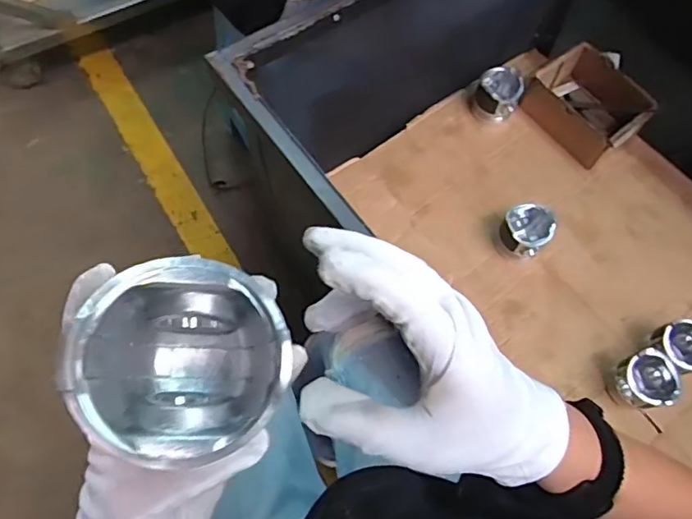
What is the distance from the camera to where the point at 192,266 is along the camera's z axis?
0.231 m

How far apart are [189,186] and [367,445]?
1.150 metres

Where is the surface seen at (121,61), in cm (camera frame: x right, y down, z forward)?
(-57.6, -51.1, 145.5)

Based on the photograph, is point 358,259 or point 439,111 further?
point 439,111

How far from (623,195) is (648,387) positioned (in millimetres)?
360

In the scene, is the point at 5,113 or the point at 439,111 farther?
the point at 5,113

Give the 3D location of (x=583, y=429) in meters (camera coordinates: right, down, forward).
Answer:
(0.144, 0.103, 0.331)

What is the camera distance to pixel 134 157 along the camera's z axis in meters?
1.348

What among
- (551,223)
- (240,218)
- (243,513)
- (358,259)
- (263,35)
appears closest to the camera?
(358,259)

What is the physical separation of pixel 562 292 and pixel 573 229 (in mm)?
127

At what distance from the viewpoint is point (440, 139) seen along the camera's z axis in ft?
3.487

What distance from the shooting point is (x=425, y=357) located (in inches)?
10.22

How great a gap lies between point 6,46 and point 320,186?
106.7 centimetres

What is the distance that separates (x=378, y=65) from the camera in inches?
38.19

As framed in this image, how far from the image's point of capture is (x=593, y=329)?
92.3cm

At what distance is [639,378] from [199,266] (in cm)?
80.6

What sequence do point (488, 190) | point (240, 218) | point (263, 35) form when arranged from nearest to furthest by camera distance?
point (263, 35) → point (488, 190) → point (240, 218)

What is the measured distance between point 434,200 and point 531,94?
0.911 ft

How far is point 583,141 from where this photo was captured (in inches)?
38.92

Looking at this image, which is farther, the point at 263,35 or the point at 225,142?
the point at 225,142

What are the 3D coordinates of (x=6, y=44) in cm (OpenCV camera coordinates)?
(-75.9, -48.1, 127.7)

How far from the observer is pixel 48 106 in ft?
4.547

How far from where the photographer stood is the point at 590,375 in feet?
2.908
